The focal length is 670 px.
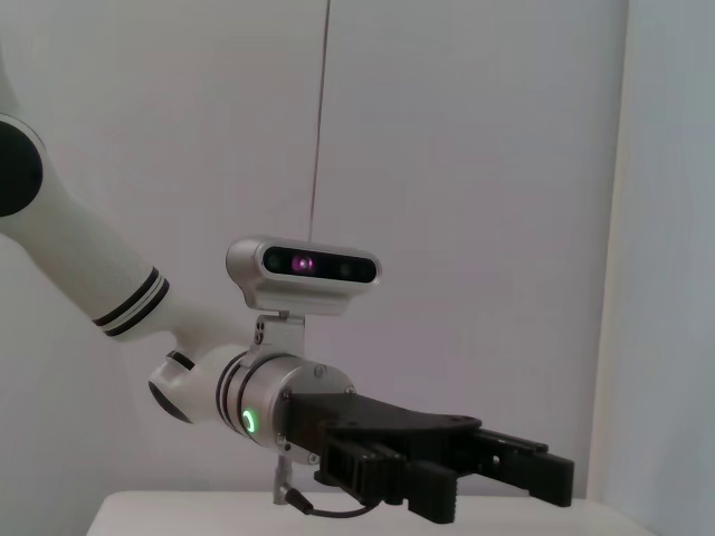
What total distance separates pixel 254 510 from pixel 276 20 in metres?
0.512

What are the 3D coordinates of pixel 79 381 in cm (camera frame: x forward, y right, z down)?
(70.6, -29.5, 11.5)

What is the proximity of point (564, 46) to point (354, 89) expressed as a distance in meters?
0.258

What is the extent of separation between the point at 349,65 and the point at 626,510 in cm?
58.3

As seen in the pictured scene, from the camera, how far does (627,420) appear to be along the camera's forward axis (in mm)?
766

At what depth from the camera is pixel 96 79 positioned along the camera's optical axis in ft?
2.288

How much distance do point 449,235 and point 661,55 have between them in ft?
1.006

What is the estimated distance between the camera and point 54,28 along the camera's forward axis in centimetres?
68.6

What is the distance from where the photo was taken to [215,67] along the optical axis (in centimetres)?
71.9

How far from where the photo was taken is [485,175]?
0.789m

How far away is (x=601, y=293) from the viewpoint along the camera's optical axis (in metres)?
0.819

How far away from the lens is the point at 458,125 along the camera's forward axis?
77.9 centimetres

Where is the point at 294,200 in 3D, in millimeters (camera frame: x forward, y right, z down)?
(746, -78, -77)

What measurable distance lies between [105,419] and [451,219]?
435mm

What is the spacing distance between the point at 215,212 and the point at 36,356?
9.12 inches

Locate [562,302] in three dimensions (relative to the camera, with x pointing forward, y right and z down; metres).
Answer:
(0.812, 0.236, 0.038)

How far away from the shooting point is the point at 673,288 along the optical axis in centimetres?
71.7

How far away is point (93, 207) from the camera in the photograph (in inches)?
27.69
